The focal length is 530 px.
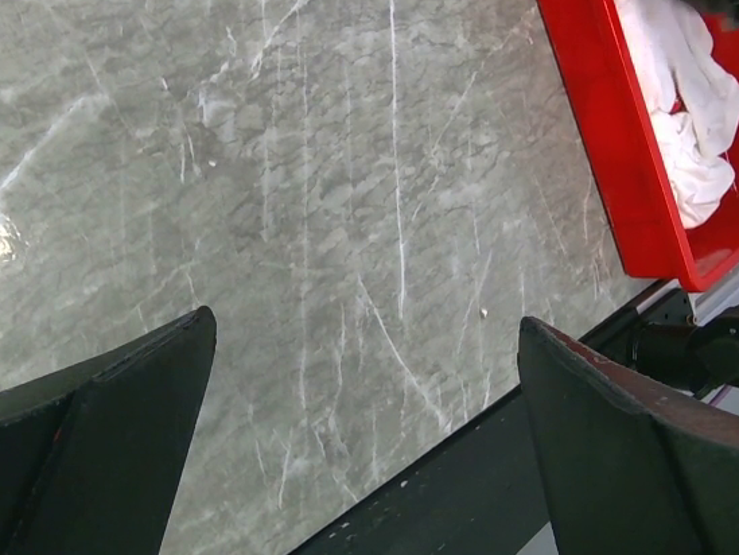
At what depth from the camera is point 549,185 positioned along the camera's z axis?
48.8 centimetres

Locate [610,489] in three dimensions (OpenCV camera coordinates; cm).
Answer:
(4.1, 3.6, 8.8)

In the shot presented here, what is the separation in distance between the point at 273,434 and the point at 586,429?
28.3cm

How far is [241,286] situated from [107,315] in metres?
0.080

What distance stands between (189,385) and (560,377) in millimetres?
89

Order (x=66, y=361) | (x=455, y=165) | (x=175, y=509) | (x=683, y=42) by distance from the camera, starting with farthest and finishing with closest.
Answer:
(x=683, y=42) → (x=455, y=165) → (x=175, y=509) → (x=66, y=361)

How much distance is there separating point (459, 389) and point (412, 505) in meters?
0.095

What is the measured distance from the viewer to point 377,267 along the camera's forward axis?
0.394 metres

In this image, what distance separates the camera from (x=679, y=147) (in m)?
0.521

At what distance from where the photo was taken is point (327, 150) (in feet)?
1.241

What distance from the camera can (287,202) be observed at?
1.189 ft

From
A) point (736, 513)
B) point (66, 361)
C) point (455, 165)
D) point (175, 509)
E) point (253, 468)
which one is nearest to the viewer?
point (736, 513)

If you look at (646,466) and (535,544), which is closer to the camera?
(646,466)

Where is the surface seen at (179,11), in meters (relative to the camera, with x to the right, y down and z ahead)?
(-0.121, -0.169, 0.332)

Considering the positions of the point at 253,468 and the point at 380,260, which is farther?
the point at 380,260

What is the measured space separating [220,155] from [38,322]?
142 millimetres

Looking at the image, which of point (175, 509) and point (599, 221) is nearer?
point (175, 509)

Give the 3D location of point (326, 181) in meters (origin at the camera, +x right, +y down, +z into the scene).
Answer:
(-0.031, -0.069, 0.377)

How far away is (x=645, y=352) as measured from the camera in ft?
1.656

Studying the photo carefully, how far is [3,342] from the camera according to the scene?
0.283m

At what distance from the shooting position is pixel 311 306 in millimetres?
368

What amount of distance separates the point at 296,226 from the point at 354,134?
0.085 meters

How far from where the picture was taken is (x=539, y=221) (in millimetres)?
479
